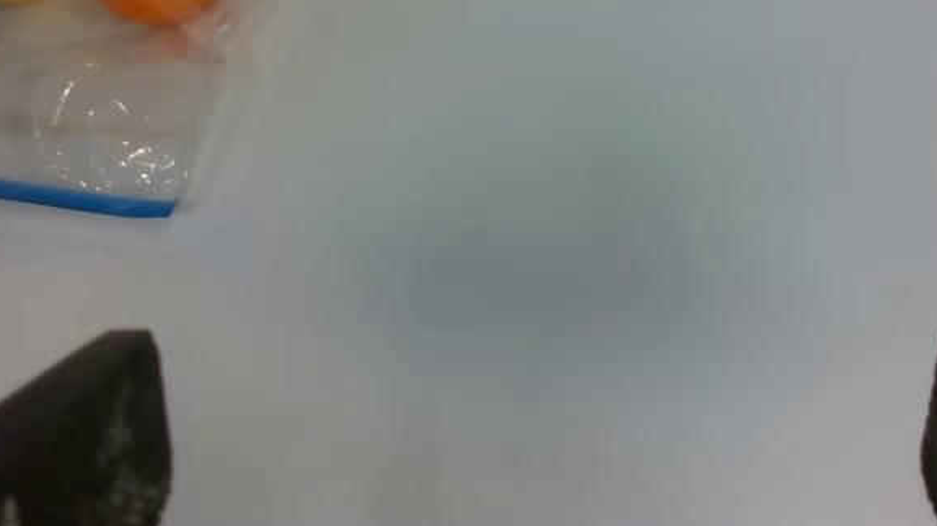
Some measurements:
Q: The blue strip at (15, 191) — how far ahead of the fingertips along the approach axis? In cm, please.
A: 30.1 cm
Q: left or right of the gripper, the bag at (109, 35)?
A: Left
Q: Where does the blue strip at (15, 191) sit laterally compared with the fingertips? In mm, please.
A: Left 211 mm
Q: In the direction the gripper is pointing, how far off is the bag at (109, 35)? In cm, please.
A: 39.2 cm
